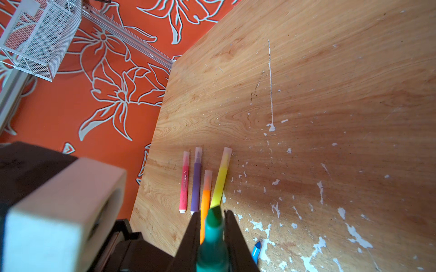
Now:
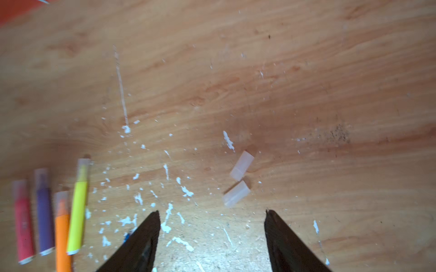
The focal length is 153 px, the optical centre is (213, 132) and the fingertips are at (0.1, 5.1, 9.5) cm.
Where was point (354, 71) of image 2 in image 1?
out of view
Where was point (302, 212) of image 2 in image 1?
out of view
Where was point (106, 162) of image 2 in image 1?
[246, 157]
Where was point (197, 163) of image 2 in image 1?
[387, 202]
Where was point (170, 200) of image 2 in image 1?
[323, 234]
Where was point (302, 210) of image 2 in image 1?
out of view
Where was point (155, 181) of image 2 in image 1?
[301, 198]
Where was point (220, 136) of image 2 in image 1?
out of view
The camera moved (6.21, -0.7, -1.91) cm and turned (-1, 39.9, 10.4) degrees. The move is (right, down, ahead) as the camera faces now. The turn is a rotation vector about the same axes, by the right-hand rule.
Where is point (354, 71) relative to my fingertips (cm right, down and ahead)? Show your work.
Same point in image 1: out of view, so can't triangulate
Depth ≈ 19.9 cm
Right of the camera ≈ 18.5 cm
Down from the camera ≈ -7.5 cm
From the fingertips = (right, down, depth) - fingertips = (18.5, -7.5, 19.9) - (0.1, 5.1, 9.5) = (18.4, -12.6, 10.4) cm
Between the fingers? no
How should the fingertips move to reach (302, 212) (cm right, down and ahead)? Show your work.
Same point in image 1: out of view, so can't triangulate
Depth ≈ 18.3 cm
Right of the camera ≈ 10.7 cm
Down from the camera ≈ 9.0 cm
From the fingertips = (right, down, depth) - fingertips = (10.7, 9.0, 18.3) - (0.1, 5.1, 9.5) = (10.6, 3.9, 8.8) cm
Between the fingers? no
